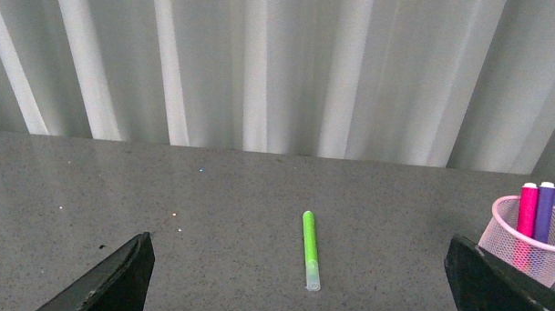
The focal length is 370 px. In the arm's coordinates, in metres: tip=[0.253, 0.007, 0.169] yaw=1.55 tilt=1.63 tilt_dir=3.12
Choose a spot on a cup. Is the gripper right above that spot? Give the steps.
Cup: pixel (528, 250)
Going straight down, the gripper lands: below the image
Offset right in the image ~ 0.272 m
Offset up in the image ~ 0.219 m
Image right, in the arm's axes = (cos(yaw), sin(yaw)) = (cos(1.55), sin(1.55)) = (0.021, 1.000)
Image up, in the arm's axes = (-sin(yaw), cos(yaw)) = (-1.000, 0.021)
Move = offset right * image right + offset up * image up = 0.272 * (0.021, 1.000) + 0.219 * (-1.000, 0.021) = (-0.213, 0.277) m
Goal = tip + move = (0.253, 0.007) + (-0.213, 0.277) = (0.040, 0.284) m
Length of the move = sqrt((-0.213)**2 + 0.277**2) = 0.349 m
Lined up (within 0.02 m)? 0.349 >= 0.02, so no
